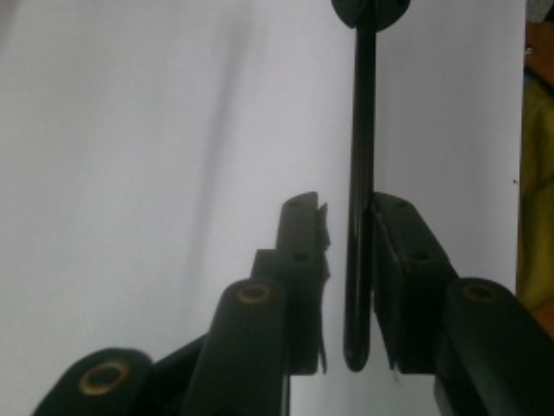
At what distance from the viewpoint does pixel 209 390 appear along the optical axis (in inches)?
2.10

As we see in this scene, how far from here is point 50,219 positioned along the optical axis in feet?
0.616

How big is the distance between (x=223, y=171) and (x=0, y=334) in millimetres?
112

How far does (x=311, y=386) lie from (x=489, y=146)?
0.140 meters

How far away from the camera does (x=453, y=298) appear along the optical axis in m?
0.067

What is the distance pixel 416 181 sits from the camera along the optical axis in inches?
7.61

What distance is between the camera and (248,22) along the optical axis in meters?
0.213

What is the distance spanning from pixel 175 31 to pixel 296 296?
0.179m

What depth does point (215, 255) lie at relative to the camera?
18.4cm

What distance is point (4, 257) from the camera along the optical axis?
0.603 ft

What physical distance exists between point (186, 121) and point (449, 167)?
0.418ft

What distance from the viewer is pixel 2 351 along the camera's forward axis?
17.5 centimetres

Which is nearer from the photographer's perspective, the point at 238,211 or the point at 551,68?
the point at 238,211

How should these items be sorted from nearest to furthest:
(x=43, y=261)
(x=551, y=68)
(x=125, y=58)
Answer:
1. (x=43, y=261)
2. (x=125, y=58)
3. (x=551, y=68)

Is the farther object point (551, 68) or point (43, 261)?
point (551, 68)

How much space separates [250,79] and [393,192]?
0.089 meters

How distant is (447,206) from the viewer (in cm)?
19.0

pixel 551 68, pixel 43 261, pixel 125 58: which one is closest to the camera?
pixel 43 261

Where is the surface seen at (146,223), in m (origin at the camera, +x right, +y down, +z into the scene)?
(-0.057, 0.007, 0.188)

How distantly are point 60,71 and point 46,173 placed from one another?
0.051 metres

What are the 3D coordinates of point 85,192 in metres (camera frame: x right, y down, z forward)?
(-0.085, -0.007, 0.191)

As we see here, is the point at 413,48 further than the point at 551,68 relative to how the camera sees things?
No

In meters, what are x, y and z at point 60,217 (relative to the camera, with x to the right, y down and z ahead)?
(-0.094, 0.004, 0.188)
